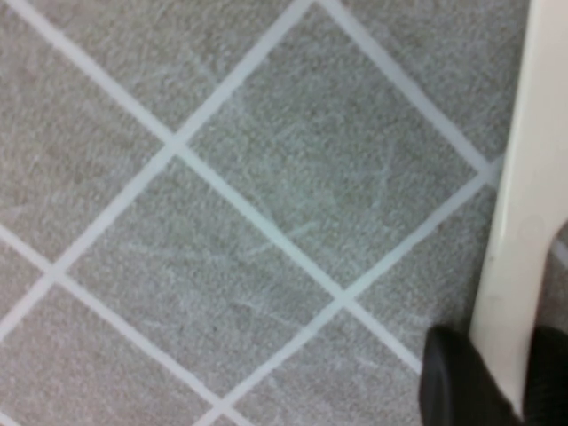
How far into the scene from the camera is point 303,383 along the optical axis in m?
0.124

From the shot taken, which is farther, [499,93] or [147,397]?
[147,397]

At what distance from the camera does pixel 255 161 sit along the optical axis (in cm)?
10.8

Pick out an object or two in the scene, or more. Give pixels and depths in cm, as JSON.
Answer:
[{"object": "white plastic knife", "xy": [519, 204], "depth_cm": 10.8}, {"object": "grey tiled table", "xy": [248, 221], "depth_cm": 11.2}]

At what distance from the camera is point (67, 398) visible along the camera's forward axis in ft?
0.413

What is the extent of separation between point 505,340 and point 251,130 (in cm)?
6.9

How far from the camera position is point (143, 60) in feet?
0.337

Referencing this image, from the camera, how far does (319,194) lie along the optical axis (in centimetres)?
11.0

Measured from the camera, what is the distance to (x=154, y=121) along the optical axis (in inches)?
4.18

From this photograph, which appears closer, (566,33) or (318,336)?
(566,33)

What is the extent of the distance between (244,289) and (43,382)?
0.172 ft

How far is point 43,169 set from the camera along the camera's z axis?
0.358ft

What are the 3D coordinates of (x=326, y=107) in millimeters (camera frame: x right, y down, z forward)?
(9, -23, 105)

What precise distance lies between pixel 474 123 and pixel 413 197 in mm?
18

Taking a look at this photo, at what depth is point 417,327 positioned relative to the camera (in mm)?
118

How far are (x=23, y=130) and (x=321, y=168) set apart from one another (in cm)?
5.9

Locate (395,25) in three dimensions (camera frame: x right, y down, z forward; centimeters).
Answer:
(2.1, -3.7, 10.1)
